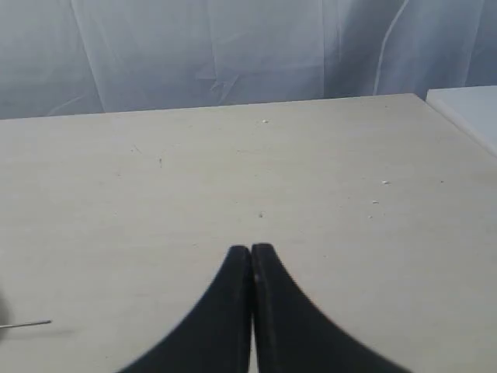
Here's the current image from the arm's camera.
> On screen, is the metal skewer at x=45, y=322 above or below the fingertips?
The metal skewer at x=45, y=322 appears below the fingertips in the image.
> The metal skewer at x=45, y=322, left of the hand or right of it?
To center on the metal skewer at x=45, y=322, the arm must translate left.
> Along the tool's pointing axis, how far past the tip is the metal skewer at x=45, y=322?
The fingertips would draw level with the metal skewer at x=45, y=322 after a forward move of 158 millimetres.
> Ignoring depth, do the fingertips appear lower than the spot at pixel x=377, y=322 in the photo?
No.
